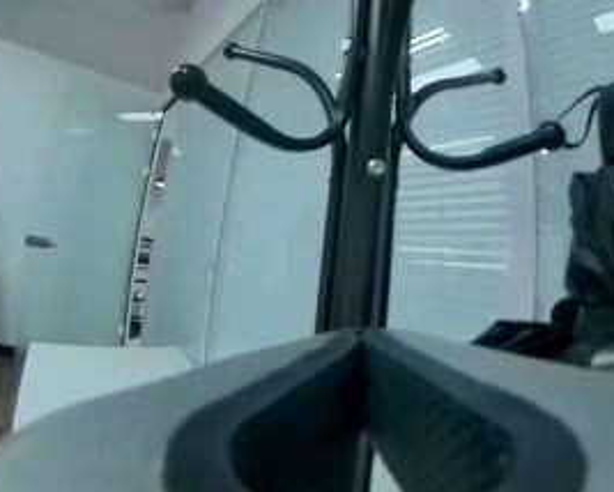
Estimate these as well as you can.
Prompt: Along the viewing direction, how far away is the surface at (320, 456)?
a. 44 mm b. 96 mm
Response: b

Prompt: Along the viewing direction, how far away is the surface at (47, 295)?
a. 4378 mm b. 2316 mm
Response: b

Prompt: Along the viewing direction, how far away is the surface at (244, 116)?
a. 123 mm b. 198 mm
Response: b

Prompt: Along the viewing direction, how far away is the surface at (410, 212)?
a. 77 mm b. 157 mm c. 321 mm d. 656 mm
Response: d

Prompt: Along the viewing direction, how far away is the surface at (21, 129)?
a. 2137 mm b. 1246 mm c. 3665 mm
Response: a

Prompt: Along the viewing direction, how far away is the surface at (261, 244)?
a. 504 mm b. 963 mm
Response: b

